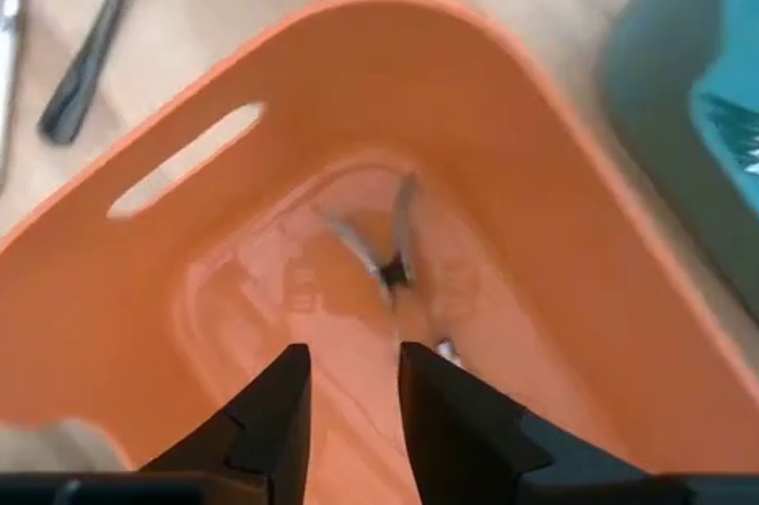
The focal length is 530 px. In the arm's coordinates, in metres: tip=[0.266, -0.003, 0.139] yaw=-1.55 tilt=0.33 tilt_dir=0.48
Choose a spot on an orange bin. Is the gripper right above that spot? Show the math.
Orange bin: at (87, 302)
Spot straight below the gripper: (380, 291)
Offset right in the picture ≈ -0.108 m
Offset up in the picture ≈ 0.001 m
Picture right, in the arm's axes = (cos(yaw), sin(yaw)) = (cos(-1.55), sin(-1.55)) = (0.021, -1.000)
Picture up, in the arm's axes = (-sin(yaw), cos(yaw)) = (1.000, 0.021)
Move = offset right × picture right + offset up × picture up = -0.108 × (0.021, -1.000) + 0.001 × (1.000, 0.021) = (-0.001, 0.108) m
Goal = tip + move = (0.266, -0.003) + (-0.001, 0.108) = (0.265, 0.105) m
Distance to move = √((-0.001)² + 0.108²) = 0.108 m
Lined up (within 0.02 m)? 0.108 ≥ 0.02, so no
